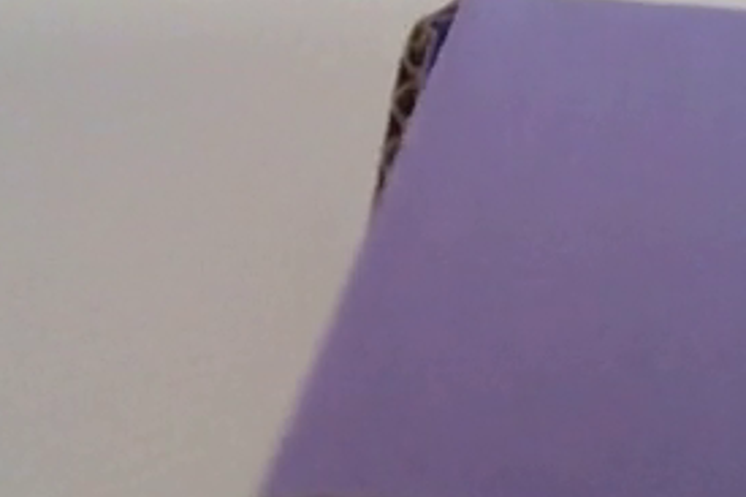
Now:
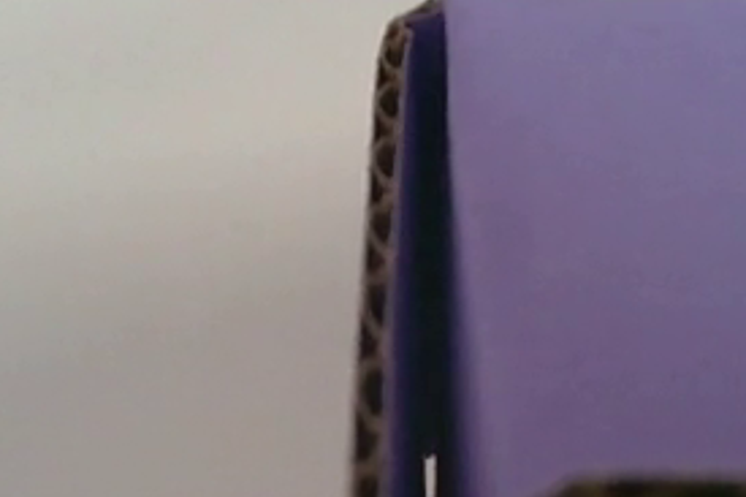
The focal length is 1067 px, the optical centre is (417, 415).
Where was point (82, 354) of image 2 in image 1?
out of view
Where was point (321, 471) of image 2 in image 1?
out of view
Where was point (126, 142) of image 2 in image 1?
out of view
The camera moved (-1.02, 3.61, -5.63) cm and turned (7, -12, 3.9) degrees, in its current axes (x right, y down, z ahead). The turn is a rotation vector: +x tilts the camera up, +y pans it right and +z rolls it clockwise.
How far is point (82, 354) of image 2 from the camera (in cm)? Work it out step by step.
In image 1: out of view, so can't triangulate
Depth by eye ≈ 26.0 cm
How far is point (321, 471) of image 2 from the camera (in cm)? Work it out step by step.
In image 1: out of view, so can't triangulate
Depth by eye ≈ 26.0 cm
